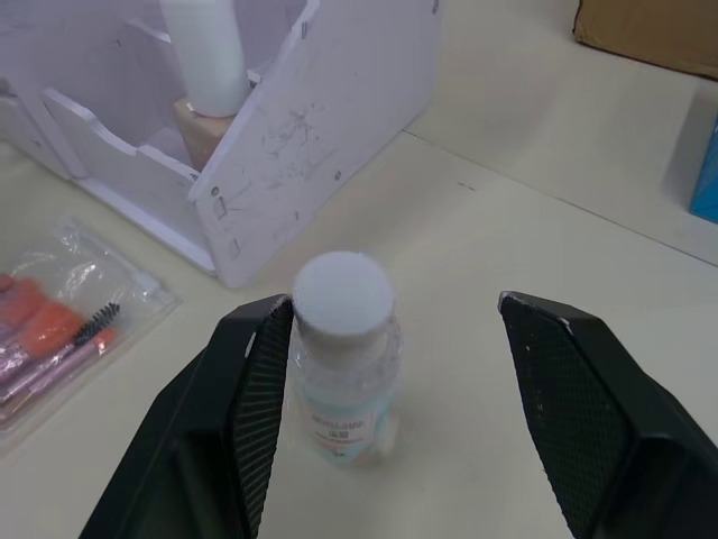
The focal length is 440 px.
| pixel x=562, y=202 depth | 25.5 centimeters |
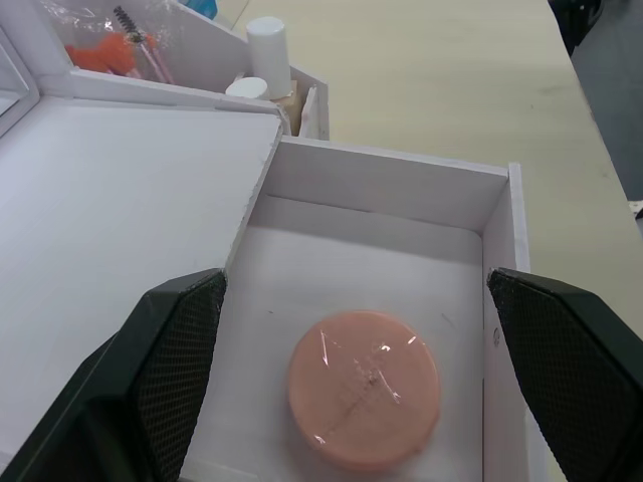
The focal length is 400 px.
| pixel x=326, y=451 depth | 12.7 centimeters |
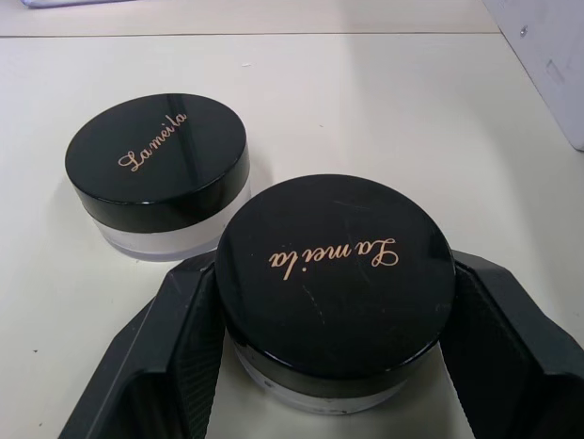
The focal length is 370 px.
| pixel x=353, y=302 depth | 7.2 centimeters |
